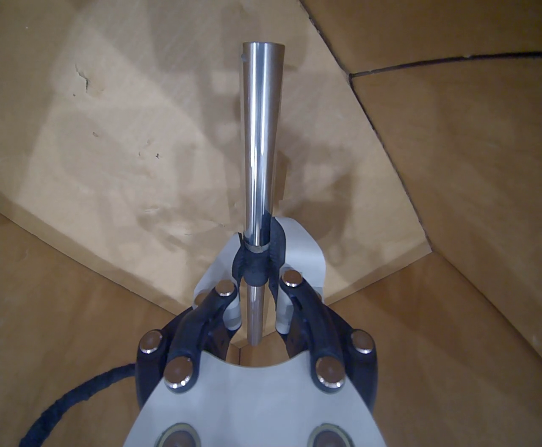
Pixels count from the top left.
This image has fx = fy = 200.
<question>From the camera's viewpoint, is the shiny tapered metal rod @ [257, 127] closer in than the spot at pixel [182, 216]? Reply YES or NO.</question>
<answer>YES</answer>
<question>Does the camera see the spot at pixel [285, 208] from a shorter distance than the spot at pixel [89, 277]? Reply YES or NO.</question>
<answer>YES</answer>
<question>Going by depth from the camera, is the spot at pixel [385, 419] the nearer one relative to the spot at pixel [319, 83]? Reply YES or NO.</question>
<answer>NO</answer>
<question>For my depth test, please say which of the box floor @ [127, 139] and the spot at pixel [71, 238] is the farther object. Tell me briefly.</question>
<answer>The spot at pixel [71, 238].</answer>
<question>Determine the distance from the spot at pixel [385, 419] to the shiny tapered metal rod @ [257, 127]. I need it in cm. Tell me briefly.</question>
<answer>approx 17.9 centimeters</answer>
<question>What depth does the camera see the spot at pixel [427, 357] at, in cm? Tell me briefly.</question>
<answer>It's about 12.4 centimeters away.</answer>
